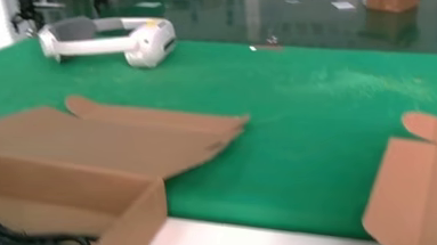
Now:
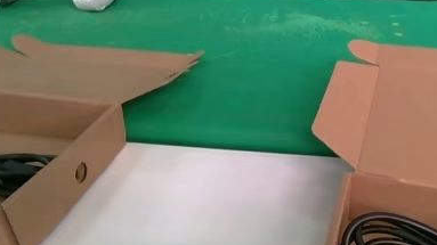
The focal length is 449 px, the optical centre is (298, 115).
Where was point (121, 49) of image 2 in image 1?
[169, 110]
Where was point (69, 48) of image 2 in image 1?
[119, 109]
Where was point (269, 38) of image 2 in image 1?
[318, 98]
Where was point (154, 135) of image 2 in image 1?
[196, 211]
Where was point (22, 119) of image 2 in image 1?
[67, 190]
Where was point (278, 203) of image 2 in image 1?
out of view
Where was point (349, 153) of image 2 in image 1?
out of view
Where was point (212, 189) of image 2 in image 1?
out of view
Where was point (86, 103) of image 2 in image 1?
[129, 177]
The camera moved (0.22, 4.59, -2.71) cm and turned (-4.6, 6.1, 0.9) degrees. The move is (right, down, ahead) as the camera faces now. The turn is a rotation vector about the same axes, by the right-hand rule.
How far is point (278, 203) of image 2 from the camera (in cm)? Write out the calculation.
In image 1: out of view, so can't triangulate
Depth by eye ≈ 41.9 cm
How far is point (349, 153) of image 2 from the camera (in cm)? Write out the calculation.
In image 1: out of view, so can't triangulate
Depth by eye ≈ 38.1 cm
